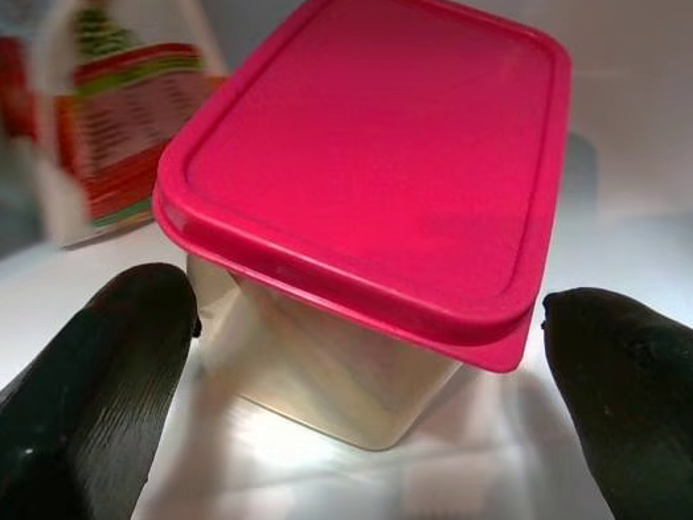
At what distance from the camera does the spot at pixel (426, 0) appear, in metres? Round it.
0.13 metres

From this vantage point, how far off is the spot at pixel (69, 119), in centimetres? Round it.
12 centimetres

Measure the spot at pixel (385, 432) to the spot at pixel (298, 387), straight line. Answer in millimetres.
21 millimetres

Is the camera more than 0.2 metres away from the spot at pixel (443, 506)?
No

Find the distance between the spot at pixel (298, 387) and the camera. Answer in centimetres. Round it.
11 centimetres

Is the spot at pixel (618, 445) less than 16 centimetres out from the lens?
Yes

